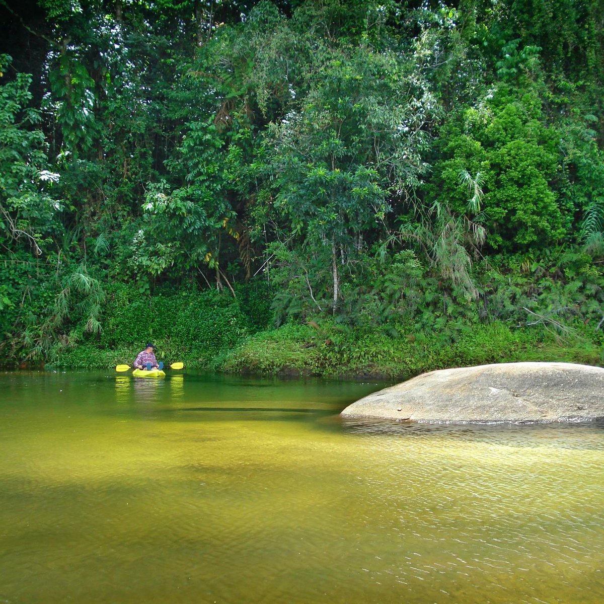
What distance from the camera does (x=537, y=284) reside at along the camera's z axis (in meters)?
13.3

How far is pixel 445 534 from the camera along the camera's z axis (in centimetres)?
328

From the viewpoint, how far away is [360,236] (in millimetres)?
13781

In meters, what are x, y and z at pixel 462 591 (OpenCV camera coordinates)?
(0.72, 1.30, 2.65)

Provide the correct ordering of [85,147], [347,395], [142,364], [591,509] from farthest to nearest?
[85,147] → [142,364] → [347,395] → [591,509]

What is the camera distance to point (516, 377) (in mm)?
6820

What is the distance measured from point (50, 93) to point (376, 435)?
1404cm

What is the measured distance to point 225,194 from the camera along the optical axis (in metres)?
15.0

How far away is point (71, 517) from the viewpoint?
11.7 feet

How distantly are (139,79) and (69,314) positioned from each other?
6.56 meters

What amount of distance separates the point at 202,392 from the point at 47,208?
7.37m

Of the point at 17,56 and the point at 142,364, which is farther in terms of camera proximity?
the point at 17,56

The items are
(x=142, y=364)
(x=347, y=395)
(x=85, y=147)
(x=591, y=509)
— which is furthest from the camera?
(x=85, y=147)

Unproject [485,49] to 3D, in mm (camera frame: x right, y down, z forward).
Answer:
(4546, -6238, 14625)

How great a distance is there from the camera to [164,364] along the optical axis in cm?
1408

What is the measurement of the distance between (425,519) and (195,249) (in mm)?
12089

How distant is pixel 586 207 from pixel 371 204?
5.16m

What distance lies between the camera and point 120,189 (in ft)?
53.0

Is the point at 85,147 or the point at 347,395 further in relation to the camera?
the point at 85,147

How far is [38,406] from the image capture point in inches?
308

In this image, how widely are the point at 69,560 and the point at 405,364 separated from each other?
30.6ft

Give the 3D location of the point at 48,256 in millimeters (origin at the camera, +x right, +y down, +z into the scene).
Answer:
(-6477, -1151, 15125)

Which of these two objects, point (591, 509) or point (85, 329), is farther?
point (85, 329)
